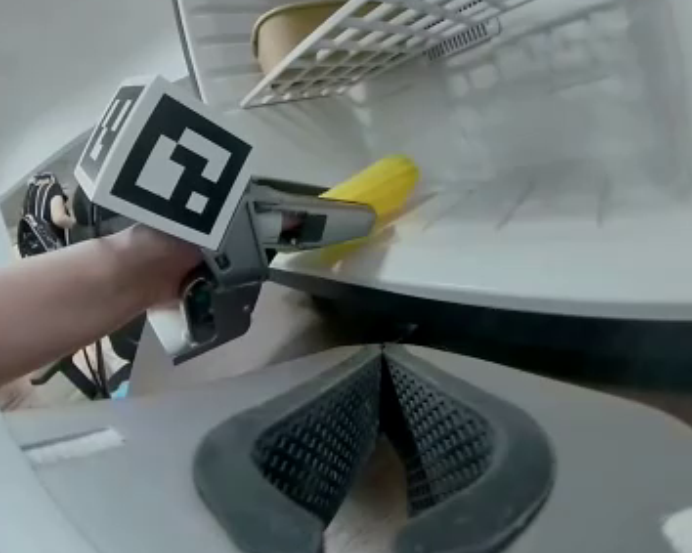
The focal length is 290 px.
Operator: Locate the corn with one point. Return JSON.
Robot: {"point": [364, 192]}
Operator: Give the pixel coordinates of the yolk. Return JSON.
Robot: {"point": null}
